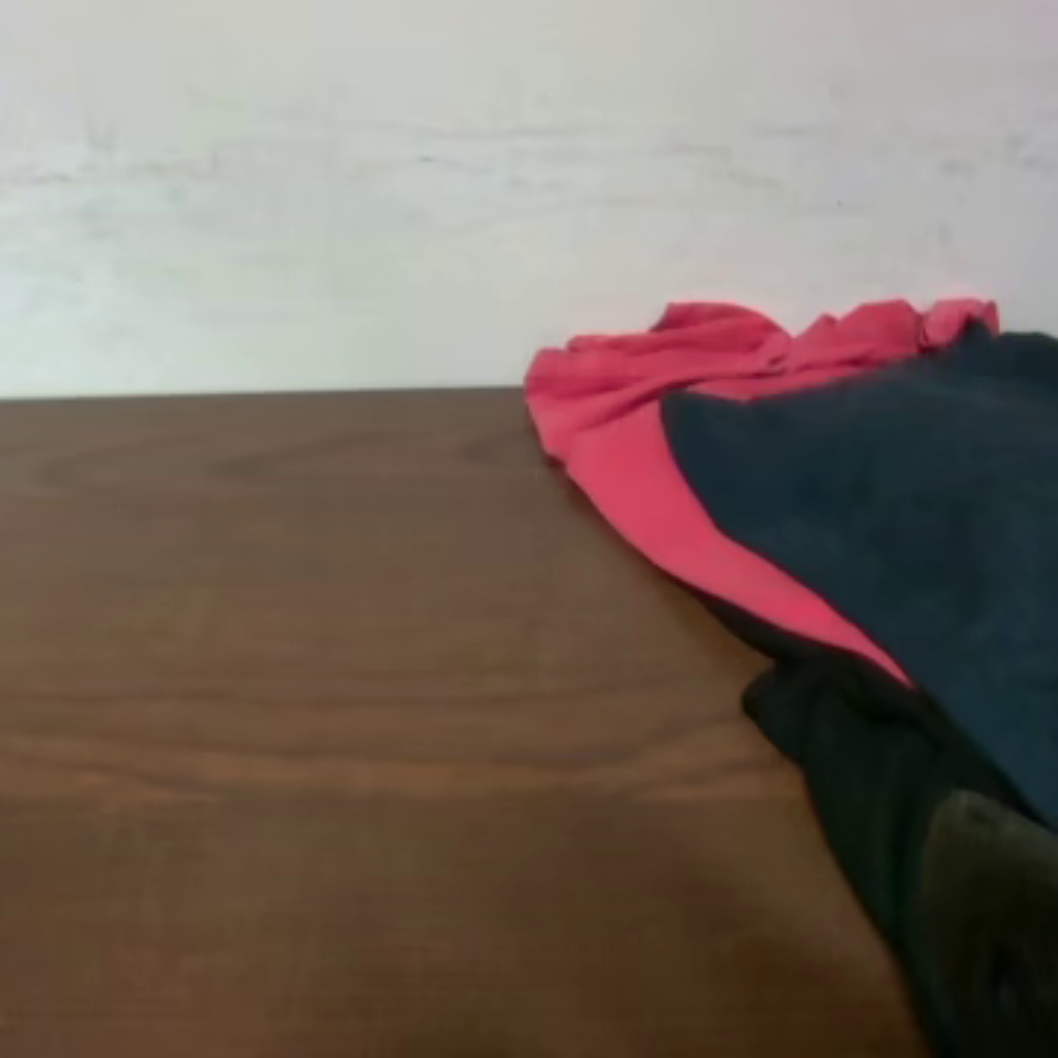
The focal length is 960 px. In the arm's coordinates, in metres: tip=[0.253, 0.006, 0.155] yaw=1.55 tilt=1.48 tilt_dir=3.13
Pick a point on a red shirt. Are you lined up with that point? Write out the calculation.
Red shirt: at (624, 442)
Going straight down, the gripper lands: below the image
Offset right in the image ≈ 0.082 m
Offset up in the image ≈ 0.391 m
Image right, in the arm's axes = (cos(yaw), sin(yaw)) = (cos(1.55), sin(1.55)) = (0.021, 1.000)
Image up, in the arm's axes = (-sin(yaw), cos(yaw)) = (-1.000, 0.021)
Move = offset right × image right + offset up × image up = 0.082 × (0.021, 1.000) + 0.391 × (-1.000, 0.021) = (-0.389, 0.090) m
Target = tip + move = (0.253, 0.006) + (-0.389, 0.090) = (-0.136, 0.096) m
Length of the move = √((-0.389)² + 0.090²) = 0.399 m
Lined up (within 0.02 m)? 0.399 ≥ 0.02, so no
